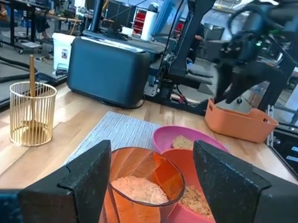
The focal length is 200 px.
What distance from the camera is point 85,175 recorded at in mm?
66

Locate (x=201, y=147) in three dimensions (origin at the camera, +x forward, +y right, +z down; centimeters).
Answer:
(9.8, 2.5, 1.7)

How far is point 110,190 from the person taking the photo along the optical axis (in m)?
0.179

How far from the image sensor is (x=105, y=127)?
49.8 cm

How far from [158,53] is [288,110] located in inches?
142.22

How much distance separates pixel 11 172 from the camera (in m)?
0.296

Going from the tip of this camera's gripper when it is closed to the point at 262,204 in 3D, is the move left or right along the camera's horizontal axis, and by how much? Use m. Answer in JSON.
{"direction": "right", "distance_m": 0.030}

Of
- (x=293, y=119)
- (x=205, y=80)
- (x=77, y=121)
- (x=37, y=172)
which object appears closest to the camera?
(x=37, y=172)

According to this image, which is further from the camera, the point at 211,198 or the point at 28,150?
the point at 28,150

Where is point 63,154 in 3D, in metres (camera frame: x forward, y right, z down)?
(0.368, -0.162, 0.082)

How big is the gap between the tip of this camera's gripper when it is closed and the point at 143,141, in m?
0.378

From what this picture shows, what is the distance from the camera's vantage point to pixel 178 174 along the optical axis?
0.231 meters

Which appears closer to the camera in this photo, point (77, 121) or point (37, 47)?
point (77, 121)

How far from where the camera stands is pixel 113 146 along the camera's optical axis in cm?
43.4

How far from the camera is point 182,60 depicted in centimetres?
69.6

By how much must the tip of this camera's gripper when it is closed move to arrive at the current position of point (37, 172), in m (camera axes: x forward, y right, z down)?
(0.201, -0.184, 0.079)

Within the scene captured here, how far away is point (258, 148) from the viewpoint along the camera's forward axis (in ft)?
2.106

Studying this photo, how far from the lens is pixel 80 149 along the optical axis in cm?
39.5

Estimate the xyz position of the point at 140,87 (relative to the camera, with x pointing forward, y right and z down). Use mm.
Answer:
(643, -28, -78)

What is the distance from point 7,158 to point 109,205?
0.242 metres

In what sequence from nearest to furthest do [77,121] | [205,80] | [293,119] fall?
[77,121], [205,80], [293,119]

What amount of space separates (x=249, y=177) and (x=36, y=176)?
1.074ft

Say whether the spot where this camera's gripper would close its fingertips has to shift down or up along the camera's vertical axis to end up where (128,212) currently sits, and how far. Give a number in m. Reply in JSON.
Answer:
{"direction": "down", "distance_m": 0.073}

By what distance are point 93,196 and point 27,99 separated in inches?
12.70

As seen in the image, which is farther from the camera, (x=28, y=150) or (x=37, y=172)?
(x=28, y=150)

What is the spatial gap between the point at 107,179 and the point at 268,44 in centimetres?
45.7

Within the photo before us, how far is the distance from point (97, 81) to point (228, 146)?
43.6 cm
